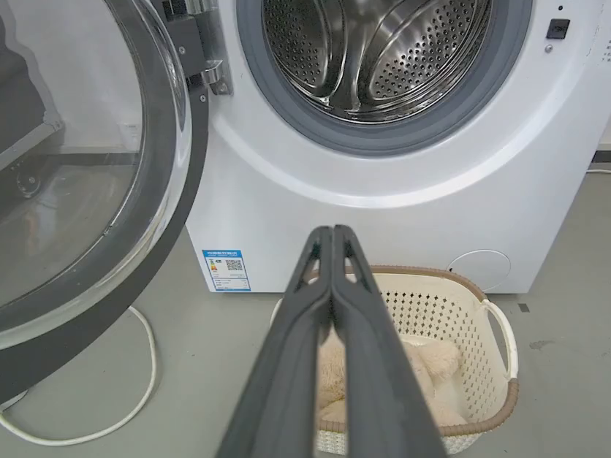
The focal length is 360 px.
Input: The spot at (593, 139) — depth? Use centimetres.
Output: Looks like 42.6 cm.
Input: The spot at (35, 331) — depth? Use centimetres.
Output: Looks like 25.7 cm.
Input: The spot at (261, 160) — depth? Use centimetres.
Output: Looks like 52.1 cm.
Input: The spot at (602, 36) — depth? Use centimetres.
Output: Looks like 35.0 cm.
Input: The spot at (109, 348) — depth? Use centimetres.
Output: Looks like 67.1 cm.
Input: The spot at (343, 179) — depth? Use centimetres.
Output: Looks like 52.9 cm.
